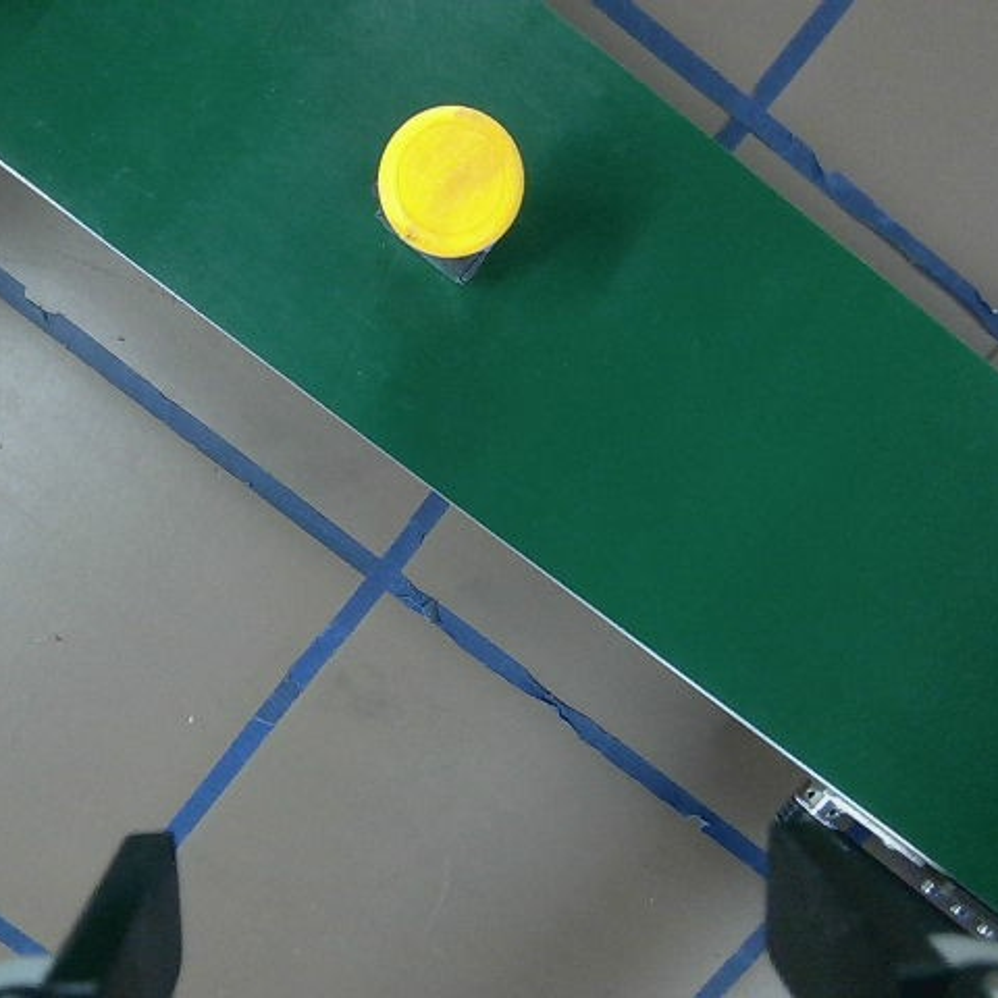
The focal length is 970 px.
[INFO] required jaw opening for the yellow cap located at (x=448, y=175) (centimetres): 3.8
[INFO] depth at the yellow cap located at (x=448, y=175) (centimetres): 25.8
